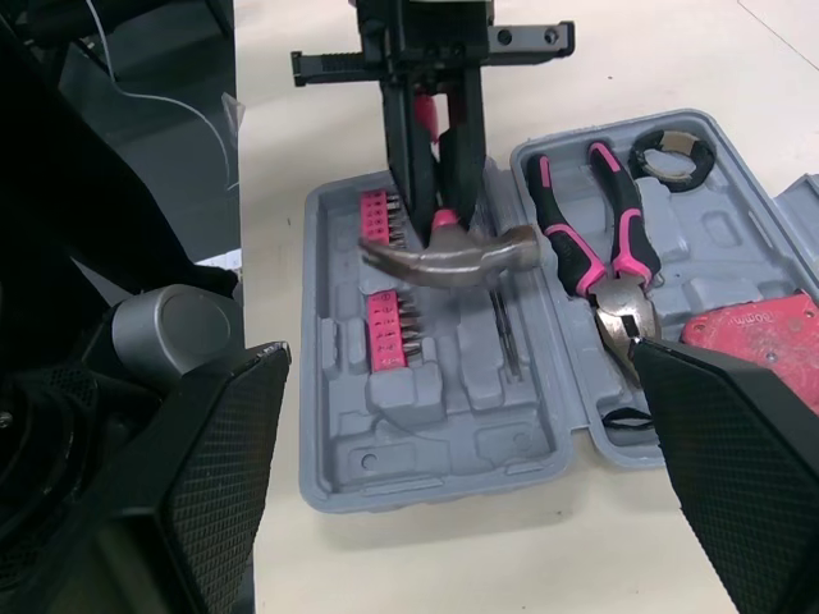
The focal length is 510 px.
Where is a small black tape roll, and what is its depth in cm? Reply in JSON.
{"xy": [672, 141], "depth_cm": 29.4}
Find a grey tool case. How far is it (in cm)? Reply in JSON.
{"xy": [448, 427], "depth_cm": 23.9}
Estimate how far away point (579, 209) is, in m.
0.286
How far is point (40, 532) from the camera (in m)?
0.243
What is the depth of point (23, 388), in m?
0.269
